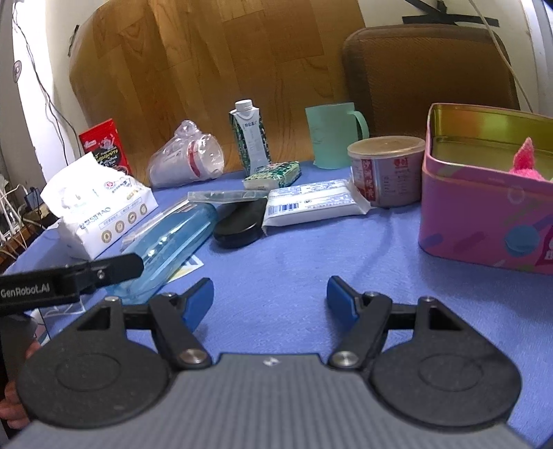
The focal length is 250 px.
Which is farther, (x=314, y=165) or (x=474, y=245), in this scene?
(x=314, y=165)

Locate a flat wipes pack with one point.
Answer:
[315,204]

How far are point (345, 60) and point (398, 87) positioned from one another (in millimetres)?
104

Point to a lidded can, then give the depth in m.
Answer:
(385, 169), 0.206 m

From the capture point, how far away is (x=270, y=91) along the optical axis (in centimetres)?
44.7

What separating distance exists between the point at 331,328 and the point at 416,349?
8.2 cm

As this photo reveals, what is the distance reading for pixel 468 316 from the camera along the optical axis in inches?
4.01

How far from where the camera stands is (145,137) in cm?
57.3

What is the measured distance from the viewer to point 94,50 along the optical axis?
454 mm

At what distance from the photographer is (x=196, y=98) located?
1.607 feet

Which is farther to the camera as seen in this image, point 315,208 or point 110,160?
point 110,160

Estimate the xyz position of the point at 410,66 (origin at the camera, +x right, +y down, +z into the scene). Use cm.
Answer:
(24.4, -25.9, 32.1)

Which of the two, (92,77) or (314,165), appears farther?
(92,77)

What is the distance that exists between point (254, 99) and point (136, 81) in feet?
1.01

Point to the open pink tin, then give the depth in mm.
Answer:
(484, 221), 114 mm

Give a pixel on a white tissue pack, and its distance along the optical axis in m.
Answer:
(100, 214), 0.293 m

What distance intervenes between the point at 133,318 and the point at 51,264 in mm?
375

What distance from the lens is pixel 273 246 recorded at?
216 mm

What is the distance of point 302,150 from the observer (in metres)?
0.47

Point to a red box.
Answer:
[104, 145]

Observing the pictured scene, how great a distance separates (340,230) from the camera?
0.21m

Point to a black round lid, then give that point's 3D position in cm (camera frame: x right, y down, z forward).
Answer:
[238,225], at (-2.4, 0.4, 23.5)

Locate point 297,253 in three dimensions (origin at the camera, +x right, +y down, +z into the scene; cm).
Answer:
(2.5, 2.6, 19.9)
